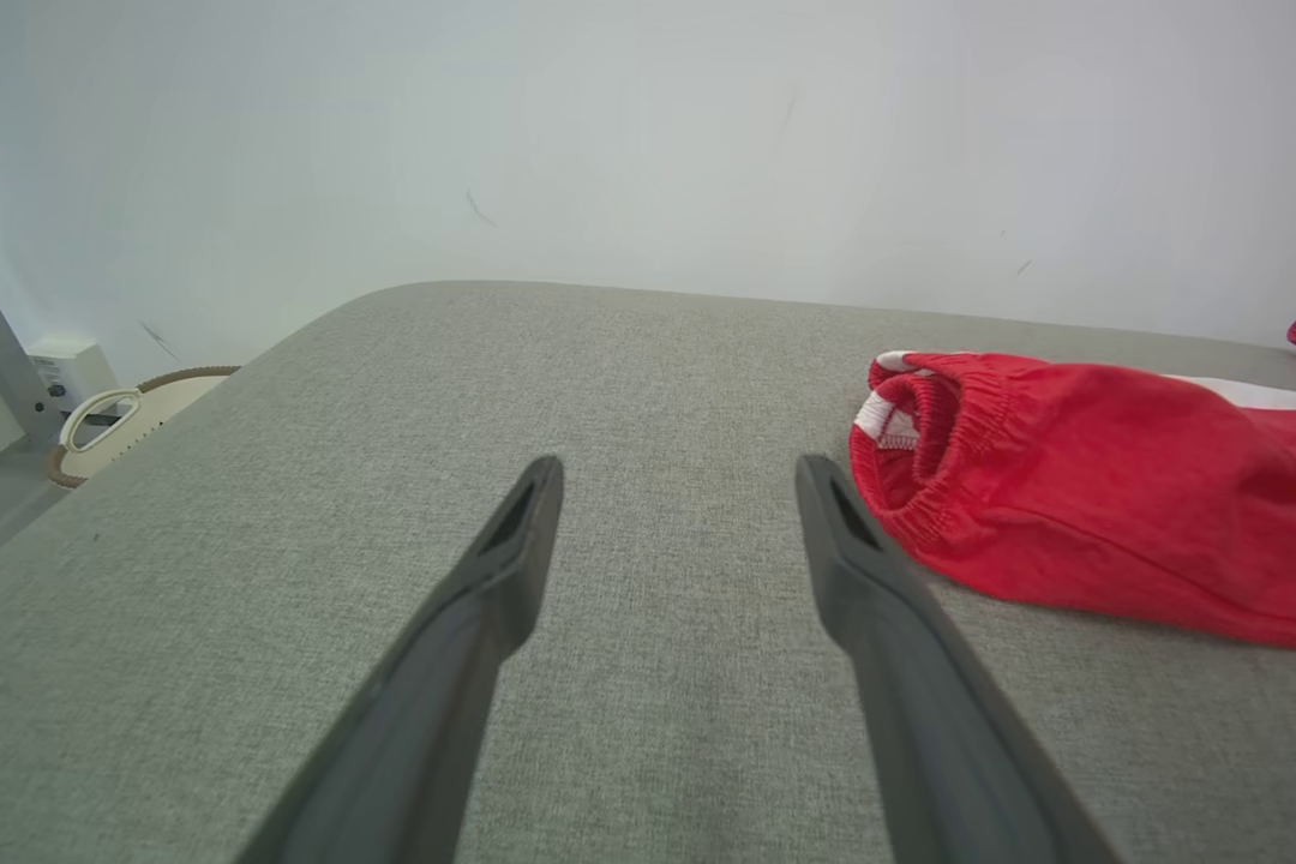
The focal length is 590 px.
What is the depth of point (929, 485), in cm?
19.0
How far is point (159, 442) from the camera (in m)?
0.289
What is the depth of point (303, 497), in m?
0.241
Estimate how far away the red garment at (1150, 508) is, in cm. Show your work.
Physical size ≈ 8.4 cm
Opposite edges: (1133, 616), (1172, 378)
Size in the image = √((1172 − 1133)² + (616 − 378)²) = 241 px
Depth = focal length × physical size ÷ size in the image = 590 × 8.4 ÷ 241 = 20.6 cm
